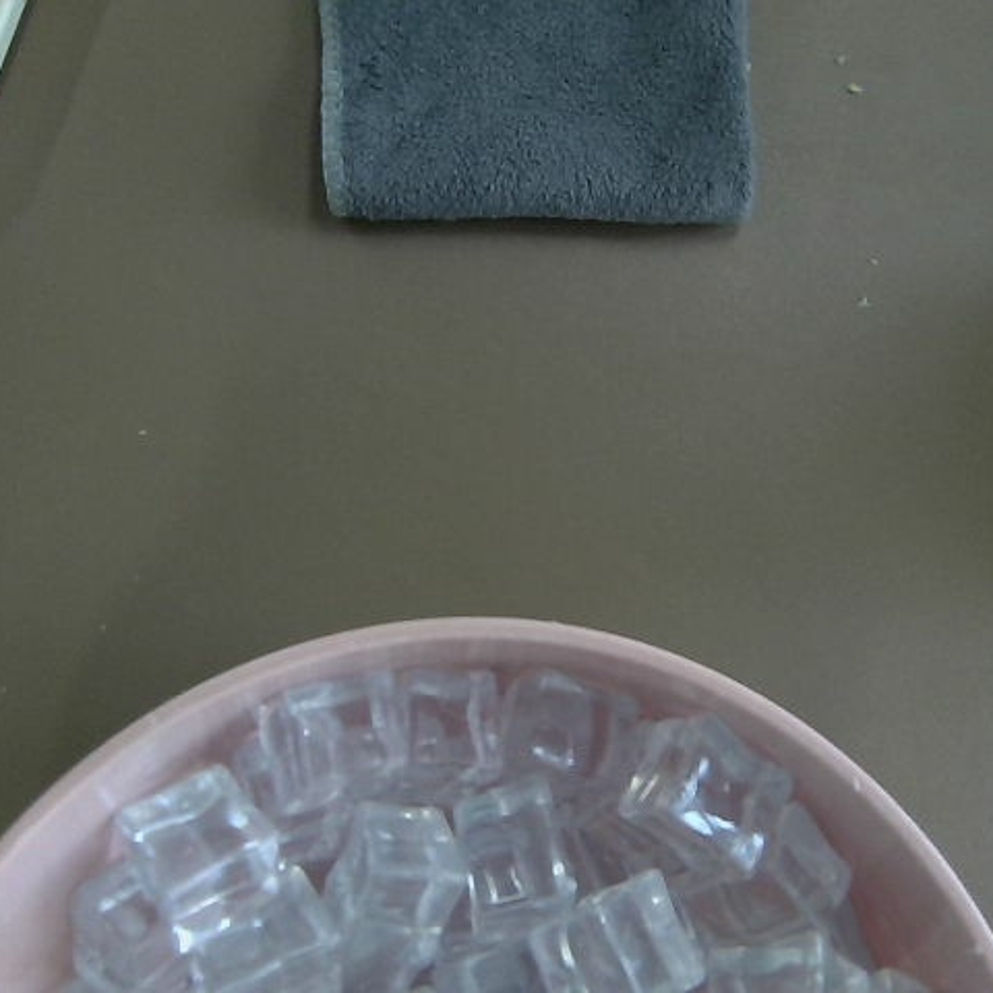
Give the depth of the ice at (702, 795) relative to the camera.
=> 19 centimeters
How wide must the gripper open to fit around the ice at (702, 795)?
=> 3 centimeters
